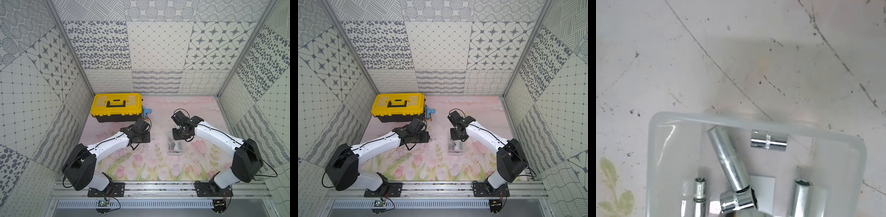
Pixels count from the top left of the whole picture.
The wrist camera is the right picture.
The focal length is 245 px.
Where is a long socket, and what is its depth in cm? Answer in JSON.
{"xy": [728, 164], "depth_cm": 19.1}
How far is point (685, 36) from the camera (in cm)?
18.8
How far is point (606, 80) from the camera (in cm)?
20.0
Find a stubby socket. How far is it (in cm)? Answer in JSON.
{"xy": [737, 200], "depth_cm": 20.0}
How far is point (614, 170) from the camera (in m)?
0.213
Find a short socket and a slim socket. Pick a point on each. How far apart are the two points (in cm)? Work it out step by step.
Short socket: pixel (768, 140), depth ≈ 18.6 cm
Slim socket: pixel (698, 202), depth ≈ 19.9 cm
Offset in the image plane ≈ 7.2 cm
Depth offset = 19.9 − 18.6 = 1.3 cm
Distance = √(offset in the image plane² + depth offset²) = √(7.2² + 1.3²) = 7.3 cm
